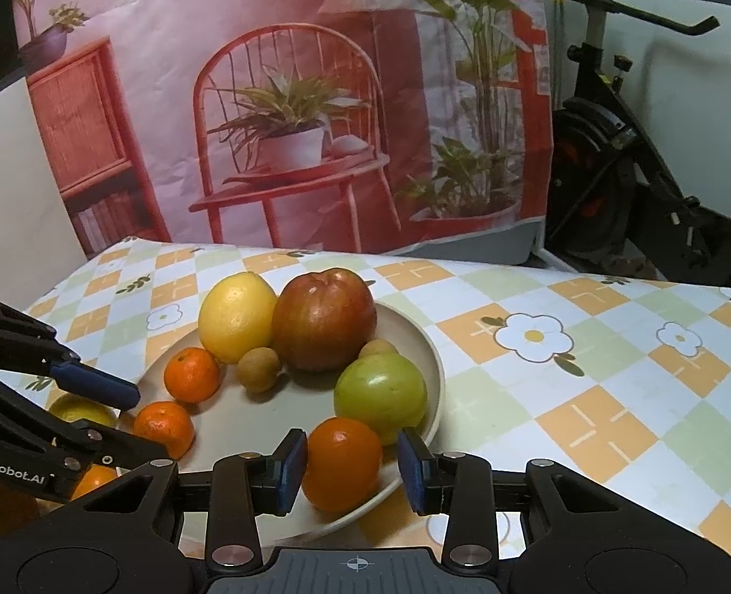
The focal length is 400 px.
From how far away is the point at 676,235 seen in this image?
0.787 meters

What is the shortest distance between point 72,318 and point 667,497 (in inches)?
22.33

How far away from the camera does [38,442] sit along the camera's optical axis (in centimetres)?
10.6

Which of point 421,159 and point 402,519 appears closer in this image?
point 402,519

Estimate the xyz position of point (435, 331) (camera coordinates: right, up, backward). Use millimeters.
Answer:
(50, -25, -287)

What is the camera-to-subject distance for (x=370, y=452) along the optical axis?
13.5 centimetres

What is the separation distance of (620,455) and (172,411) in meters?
0.250

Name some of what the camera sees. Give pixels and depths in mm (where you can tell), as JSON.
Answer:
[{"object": "printed backdrop", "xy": [284, 116], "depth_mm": 794}, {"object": "exercise bike", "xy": [658, 170]}]

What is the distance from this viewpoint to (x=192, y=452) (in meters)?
0.210

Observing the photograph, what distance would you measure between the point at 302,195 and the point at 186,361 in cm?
70.9

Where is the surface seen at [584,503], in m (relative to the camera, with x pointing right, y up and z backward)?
(0.048, -0.043, -0.070)

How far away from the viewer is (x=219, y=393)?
251mm

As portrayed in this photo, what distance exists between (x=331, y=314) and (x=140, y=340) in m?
0.212

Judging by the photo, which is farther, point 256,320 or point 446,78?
point 446,78

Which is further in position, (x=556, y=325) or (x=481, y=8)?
(x=481, y=8)

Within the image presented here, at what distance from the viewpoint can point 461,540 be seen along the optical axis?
0.059 meters

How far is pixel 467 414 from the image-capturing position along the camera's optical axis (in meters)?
0.217

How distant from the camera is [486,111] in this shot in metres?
0.928
